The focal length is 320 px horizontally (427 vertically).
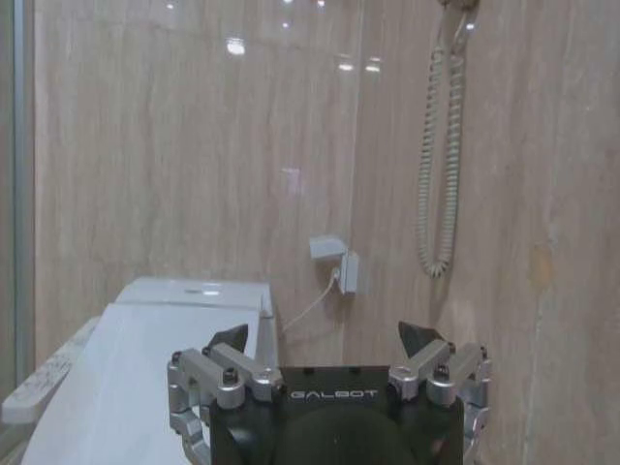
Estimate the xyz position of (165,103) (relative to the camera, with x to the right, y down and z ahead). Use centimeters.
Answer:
(-48.2, -32.6, 100.5)

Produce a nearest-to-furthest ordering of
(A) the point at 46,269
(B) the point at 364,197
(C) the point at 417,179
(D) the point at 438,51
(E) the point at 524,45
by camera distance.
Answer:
(E) the point at 524,45, (D) the point at 438,51, (C) the point at 417,179, (B) the point at 364,197, (A) the point at 46,269

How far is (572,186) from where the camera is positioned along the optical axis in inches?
10.47

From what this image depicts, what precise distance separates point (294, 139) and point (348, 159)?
0.624 ft

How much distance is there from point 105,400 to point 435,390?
1.961 ft

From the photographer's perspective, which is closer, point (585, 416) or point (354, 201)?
point (585, 416)

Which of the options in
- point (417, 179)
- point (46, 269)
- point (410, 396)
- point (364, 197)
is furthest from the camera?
point (46, 269)

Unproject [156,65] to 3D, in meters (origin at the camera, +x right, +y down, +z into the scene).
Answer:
(-0.509, -0.416, 1.001)

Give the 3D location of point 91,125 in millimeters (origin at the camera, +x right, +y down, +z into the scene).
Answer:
(-713, -269, 991)

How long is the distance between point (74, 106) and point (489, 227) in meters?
1.19

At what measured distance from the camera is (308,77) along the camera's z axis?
1.04m

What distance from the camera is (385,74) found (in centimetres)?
80.4

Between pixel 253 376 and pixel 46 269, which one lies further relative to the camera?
pixel 46 269

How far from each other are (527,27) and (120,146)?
1085 millimetres

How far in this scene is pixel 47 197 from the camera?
3.237 feet

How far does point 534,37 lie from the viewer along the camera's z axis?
321mm

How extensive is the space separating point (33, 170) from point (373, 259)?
3.541 feet

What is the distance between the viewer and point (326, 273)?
1.08 metres

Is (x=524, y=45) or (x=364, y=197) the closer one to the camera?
(x=524, y=45)

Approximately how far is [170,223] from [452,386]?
105.2 cm

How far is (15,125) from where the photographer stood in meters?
0.94

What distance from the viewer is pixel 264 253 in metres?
1.06

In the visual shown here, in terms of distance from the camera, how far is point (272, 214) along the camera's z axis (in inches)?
41.60
